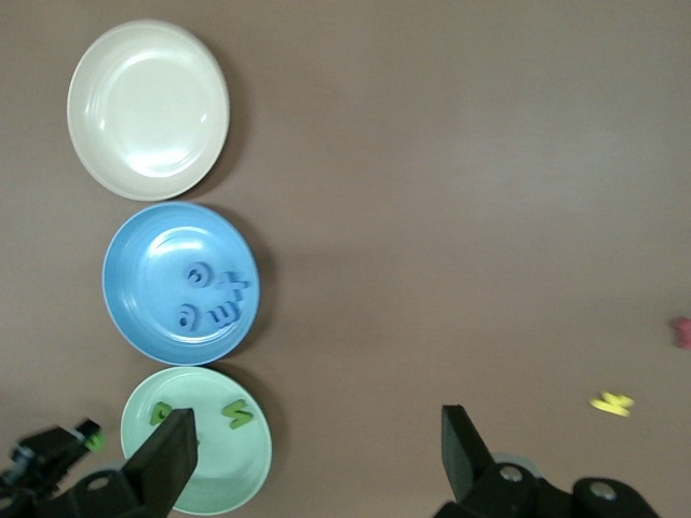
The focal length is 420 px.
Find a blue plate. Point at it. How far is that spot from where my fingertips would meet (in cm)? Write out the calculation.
Where the fingertips would meet: at (320, 412), depth ≈ 16.4 cm
Blue plate: at (180, 277), depth ≈ 50.6 cm
Ahead = object depth - fingertip depth = 50.6 - 16.4 = 34.2 cm
Right of the fingertips ≈ -19.2 cm
Down from the fingertips ≈ -3.9 cm
Total distance = √(ahead² + right² + down²) = √(34.2² + (-19.2)² + (-3.9)²) = 39.4 cm
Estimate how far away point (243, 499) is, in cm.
51.4
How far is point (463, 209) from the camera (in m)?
0.464
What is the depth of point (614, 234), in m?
0.446
